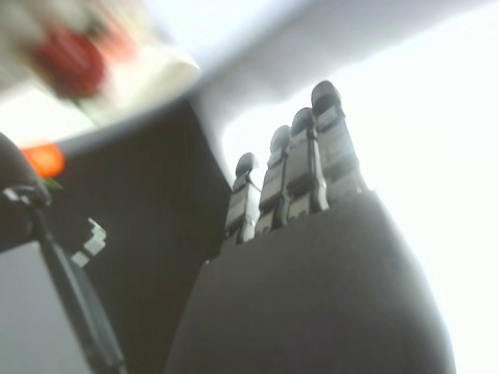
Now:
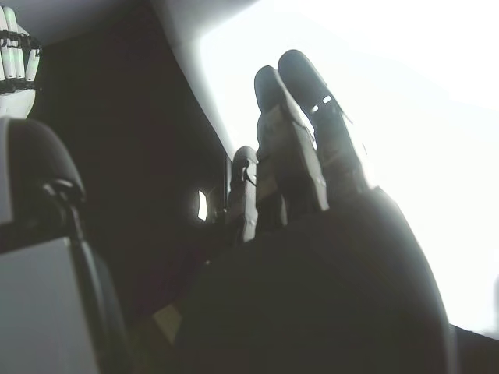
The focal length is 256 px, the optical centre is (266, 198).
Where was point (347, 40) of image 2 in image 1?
[375, 134]
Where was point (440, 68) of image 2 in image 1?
[484, 162]
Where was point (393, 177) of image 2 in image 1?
[442, 270]
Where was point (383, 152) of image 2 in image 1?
[427, 242]
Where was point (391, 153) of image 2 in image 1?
[436, 244]
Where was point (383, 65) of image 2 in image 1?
[417, 158]
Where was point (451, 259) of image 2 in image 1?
out of view
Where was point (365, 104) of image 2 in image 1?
[401, 194]
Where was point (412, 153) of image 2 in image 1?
[463, 246]
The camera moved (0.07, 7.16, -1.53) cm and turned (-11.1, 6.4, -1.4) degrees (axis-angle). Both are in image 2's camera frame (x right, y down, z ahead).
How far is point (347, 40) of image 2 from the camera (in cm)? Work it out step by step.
In image 1: (375, 134)
Lens distortion: small
Corrected for the turn = (375, 134) rotated by (11.1, -6.4, 1.4) degrees = (351, 84)
Disparity in y = 84 - 40 = 44 px
Pixels from centre = 84 - 198 = -114 px
Depth = (focal length * move down - pixels from centre * move ahead) / disparity = (256 * 7.16 - (-114) * (-1.53)) / 44 = (1832.96 - 174.42) / 44 = 1658.54 / 44 = 37.7 cm
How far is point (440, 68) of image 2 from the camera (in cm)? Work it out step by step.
In image 1: (484, 162)
Lens distortion: small
Corrected for the turn = (484, 162) rotated by (11.1, -6.4, 1.4) degrees = (448, 120)
Disparity in y = 120 - 68 = 52 px
Pixels from centre = 120 - 198 = -78 px
Depth = (focal length * move down - pixels from centre * move ahead) / disparity = (256 * 7.16 - (-78) * (-1.53)) / 52 = (1832.96 - 119.34) / 52 = 1713.62 / 52 = 33.0 cm
